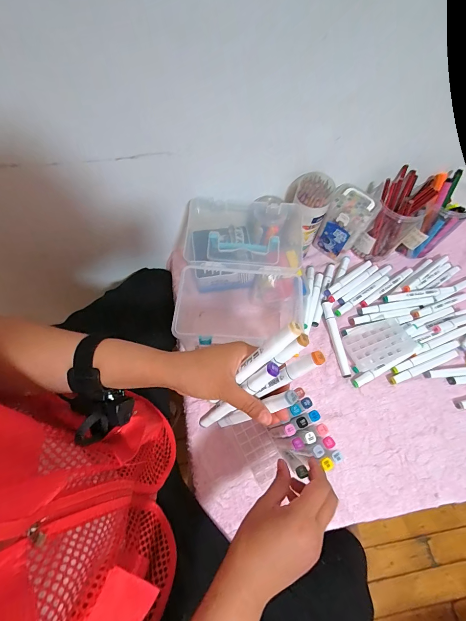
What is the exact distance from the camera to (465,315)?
59.0 centimetres

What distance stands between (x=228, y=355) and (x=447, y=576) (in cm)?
105.8

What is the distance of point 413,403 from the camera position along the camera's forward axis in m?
0.526

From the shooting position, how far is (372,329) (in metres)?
0.562

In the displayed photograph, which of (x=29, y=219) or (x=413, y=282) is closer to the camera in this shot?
(x=29, y=219)

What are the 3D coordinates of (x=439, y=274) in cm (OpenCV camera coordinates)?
(45.3, -8.0, 63.0)

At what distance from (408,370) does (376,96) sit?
1.521 feet

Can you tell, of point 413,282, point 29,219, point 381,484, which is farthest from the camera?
point 413,282

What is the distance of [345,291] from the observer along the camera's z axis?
59.8 cm

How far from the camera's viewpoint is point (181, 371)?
0.302 m

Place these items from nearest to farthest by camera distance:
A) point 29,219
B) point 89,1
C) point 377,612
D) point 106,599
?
point 89,1 → point 106,599 → point 29,219 → point 377,612

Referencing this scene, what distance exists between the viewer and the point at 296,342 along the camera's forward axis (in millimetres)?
279

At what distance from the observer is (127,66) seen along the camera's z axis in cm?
26.3

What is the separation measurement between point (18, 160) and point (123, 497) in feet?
1.549

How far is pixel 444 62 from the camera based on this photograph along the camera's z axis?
403 mm

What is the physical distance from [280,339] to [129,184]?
0.392 meters

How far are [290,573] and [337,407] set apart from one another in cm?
28.2

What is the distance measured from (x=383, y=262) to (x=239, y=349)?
0.510 metres

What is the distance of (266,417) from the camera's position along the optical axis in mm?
302

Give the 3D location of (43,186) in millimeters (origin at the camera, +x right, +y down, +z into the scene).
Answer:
(-306, -200, 464)

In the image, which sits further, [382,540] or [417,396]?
[382,540]

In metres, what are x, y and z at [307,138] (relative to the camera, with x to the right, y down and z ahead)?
(0.124, -0.286, 0.477)

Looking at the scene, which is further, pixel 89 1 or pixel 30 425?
pixel 30 425
